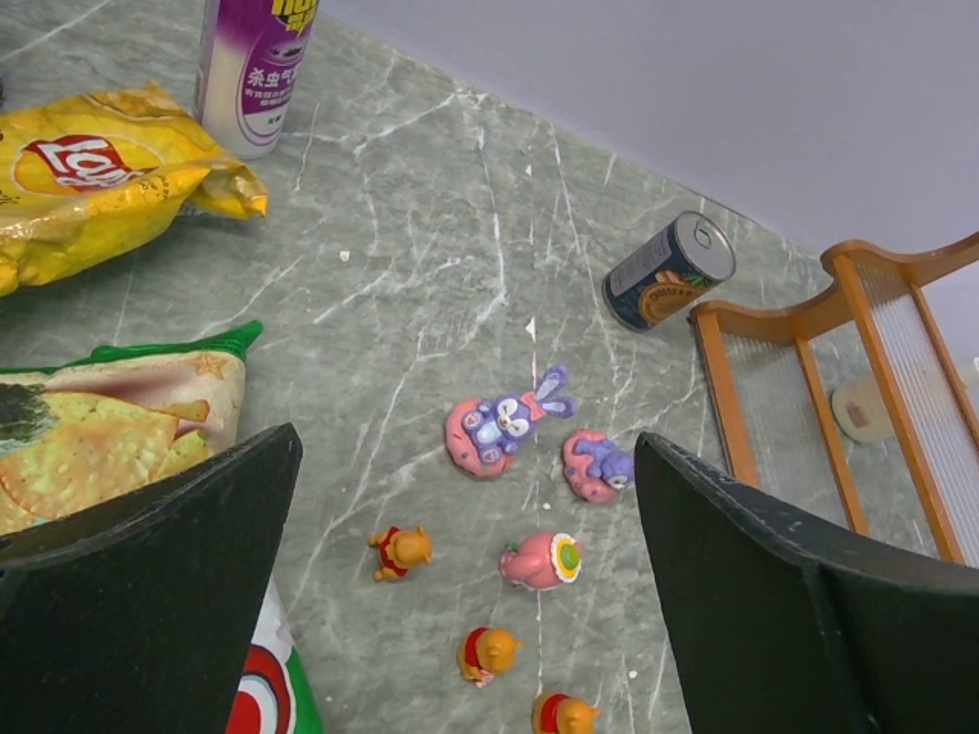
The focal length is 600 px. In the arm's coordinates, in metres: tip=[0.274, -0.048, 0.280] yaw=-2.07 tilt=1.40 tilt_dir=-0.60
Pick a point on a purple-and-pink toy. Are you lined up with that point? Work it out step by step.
Purple-and-pink toy: at (487, 431)
Spot straight below the gripper: (257, 585)
Offset right in the image: about 0.138 m
Offset up in the image: about 0.117 m
Image right, in the arm's axes = (cos(yaw), sin(yaw)) = (cos(-2.07), sin(-2.07)) = (-0.479, -0.878)
Image up, in the arm's axes = (-sin(yaw), cos(yaw)) = (0.878, -0.479)
Move = offset right * image right + offset up * image up = 0.138 * (-0.479, -0.878) + 0.117 * (0.878, -0.479) = (0.037, -0.177) m
Goal = tip + move = (0.274, -0.048) + (0.037, -0.177) = (0.311, -0.225) m
Length of the move = sqrt(0.037^2 + (-0.177)^2) = 0.181 m
Lined up (within 0.02 m)? 0.181 >= 0.02, so no
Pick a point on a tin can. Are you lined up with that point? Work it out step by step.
Tin can: at (689, 259)
Spot straight below the gripper: (257, 585)
Offset right in the image: about 0.290 m
Offset up in the image: about 0.282 m
Image right, in the arm's axes = (cos(yaw), sin(yaw)) = (cos(-2.07), sin(-2.07)) = (-0.479, -0.878)
Image up, in the arm's axes = (-sin(yaw), cos(yaw)) = (0.878, -0.479)
Move = offset right * image right + offset up * image up = 0.290 * (-0.479, -0.878) + 0.282 * (0.878, -0.479) = (0.109, -0.390) m
Goal = tip + move = (0.274, -0.048) + (0.109, -0.390) = (0.383, -0.438) m
Length of the move = sqrt(0.109^2 + (-0.390)^2) = 0.405 m
Lined up (within 0.02 m)? 0.405 >= 0.02, so no
